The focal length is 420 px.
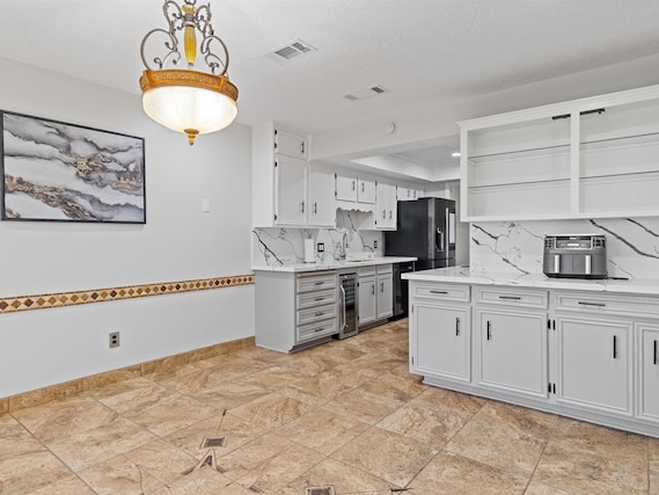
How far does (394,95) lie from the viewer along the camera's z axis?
11.6ft

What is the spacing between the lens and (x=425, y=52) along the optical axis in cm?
276

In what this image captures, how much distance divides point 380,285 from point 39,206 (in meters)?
3.79

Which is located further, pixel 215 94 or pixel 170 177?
pixel 170 177

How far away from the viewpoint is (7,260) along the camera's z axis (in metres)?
2.85

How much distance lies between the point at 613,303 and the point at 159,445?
111 inches

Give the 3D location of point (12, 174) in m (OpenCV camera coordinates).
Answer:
(-2.17, -0.50, 2.85)

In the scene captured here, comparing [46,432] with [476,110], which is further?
[476,110]

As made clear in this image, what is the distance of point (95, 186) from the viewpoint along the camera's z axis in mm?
3271

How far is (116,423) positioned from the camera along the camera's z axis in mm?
2673

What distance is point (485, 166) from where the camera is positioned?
140 inches

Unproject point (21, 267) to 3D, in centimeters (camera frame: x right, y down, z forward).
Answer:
(-216, 14, 291)

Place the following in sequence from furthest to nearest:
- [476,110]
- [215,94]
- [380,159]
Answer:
1. [380,159]
2. [476,110]
3. [215,94]

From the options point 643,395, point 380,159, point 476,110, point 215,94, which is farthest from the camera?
point 380,159

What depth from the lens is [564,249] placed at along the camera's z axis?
294 cm

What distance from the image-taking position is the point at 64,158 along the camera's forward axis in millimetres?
3096

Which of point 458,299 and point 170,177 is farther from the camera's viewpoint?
point 170,177

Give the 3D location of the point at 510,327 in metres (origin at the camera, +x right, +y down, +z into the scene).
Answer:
(1.27, 0.56, 2.91)

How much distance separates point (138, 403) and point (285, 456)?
53.0 inches

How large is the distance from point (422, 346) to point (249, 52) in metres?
2.49

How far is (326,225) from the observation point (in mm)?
5153

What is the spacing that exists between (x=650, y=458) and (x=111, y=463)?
287 cm

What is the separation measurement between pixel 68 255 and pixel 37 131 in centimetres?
91
